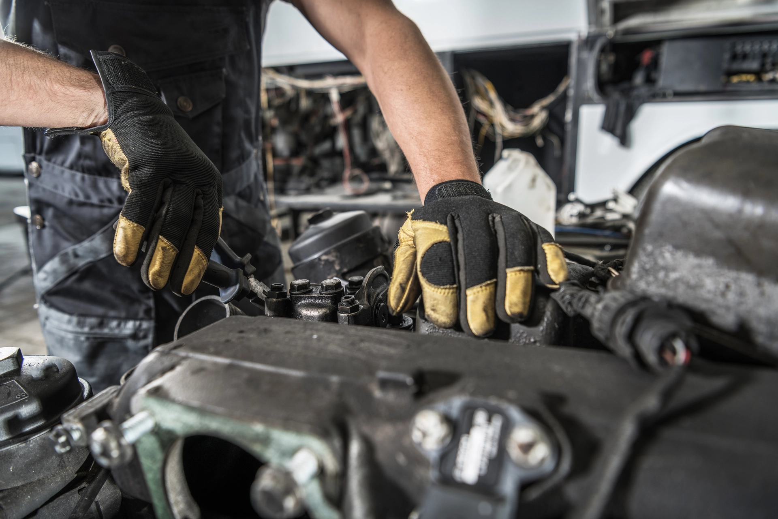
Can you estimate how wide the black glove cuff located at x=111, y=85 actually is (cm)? 10.2
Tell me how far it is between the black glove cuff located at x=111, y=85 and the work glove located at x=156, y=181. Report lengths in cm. 12.8
